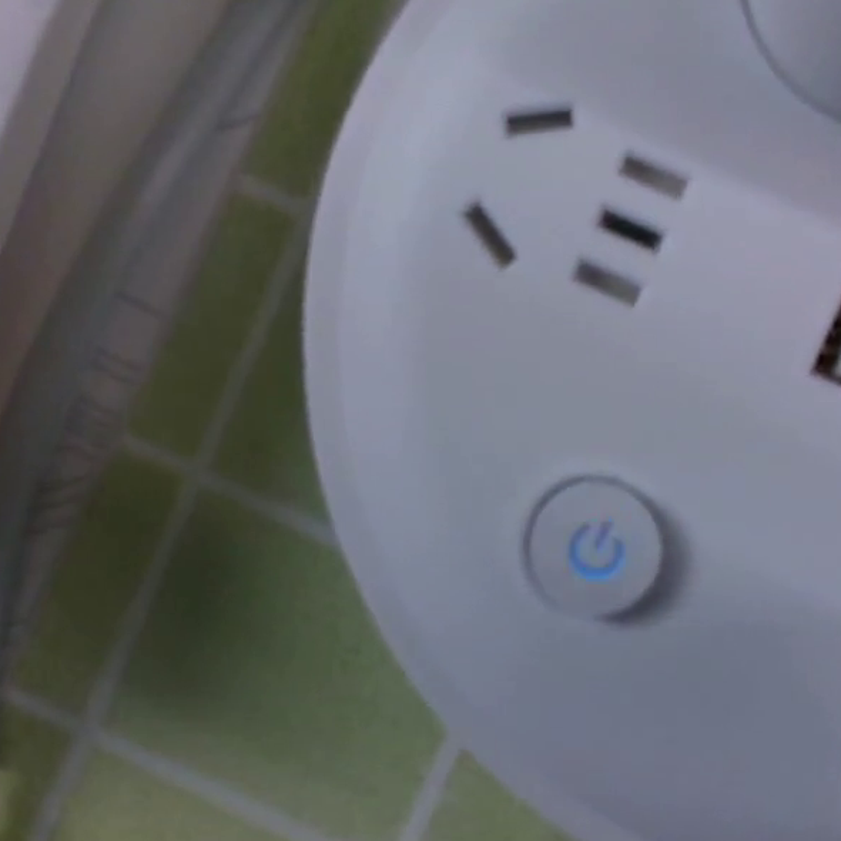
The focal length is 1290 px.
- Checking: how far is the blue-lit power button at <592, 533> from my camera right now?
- It's roughly 0.142 m from the lens.
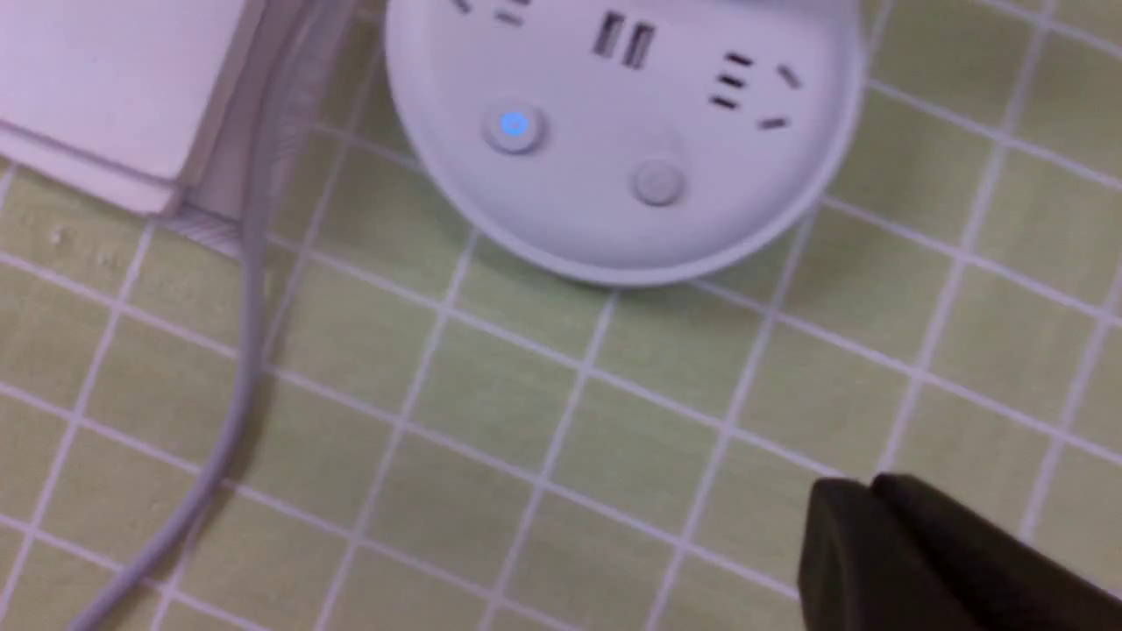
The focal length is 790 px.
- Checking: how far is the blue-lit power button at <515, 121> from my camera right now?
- It's roughly 0.216 m from the lens.
